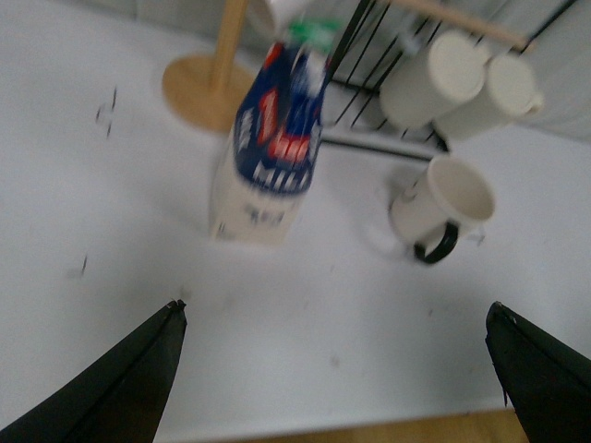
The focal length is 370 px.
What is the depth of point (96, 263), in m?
0.318
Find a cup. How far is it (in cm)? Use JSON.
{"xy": [443, 208], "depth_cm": 38.0}
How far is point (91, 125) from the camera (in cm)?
38.0
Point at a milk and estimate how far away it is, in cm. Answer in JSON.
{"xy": [272, 157], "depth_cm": 24.3}
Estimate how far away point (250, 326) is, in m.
0.340
